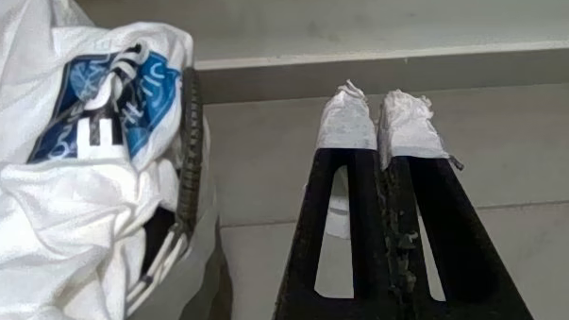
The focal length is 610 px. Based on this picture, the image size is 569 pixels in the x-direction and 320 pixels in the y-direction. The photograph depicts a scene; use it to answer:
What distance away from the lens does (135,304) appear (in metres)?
0.44

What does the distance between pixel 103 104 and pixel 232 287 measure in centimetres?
38.6

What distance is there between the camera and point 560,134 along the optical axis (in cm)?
92.0

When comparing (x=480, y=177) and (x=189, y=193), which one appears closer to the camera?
(x=189, y=193)

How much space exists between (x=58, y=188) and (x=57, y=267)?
0.241 feet

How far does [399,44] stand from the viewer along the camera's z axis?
3.057ft

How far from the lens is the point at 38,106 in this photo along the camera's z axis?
0.54m

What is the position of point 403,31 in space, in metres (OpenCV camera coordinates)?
(0.183, -0.197, 0.914)

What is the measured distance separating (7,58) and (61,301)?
0.28m

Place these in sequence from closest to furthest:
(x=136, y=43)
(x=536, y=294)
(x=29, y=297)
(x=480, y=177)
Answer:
(x=29, y=297)
(x=136, y=43)
(x=536, y=294)
(x=480, y=177)

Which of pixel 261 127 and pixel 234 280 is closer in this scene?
pixel 234 280

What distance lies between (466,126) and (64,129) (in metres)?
0.64

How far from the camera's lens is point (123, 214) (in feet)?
1.53

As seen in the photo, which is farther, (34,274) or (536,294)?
(536,294)

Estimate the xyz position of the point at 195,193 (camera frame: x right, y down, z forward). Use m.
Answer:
(-0.064, 0.023, 0.463)

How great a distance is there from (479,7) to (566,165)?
0.877ft

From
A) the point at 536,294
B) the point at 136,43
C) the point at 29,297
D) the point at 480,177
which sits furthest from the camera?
the point at 480,177

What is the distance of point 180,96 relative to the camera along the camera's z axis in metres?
0.55

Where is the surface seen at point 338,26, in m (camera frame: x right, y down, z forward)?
(0.083, -0.202, 0.909)

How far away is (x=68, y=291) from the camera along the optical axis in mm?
422

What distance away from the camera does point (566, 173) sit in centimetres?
87.5

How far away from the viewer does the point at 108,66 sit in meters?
0.56

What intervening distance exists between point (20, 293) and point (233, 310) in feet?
1.36
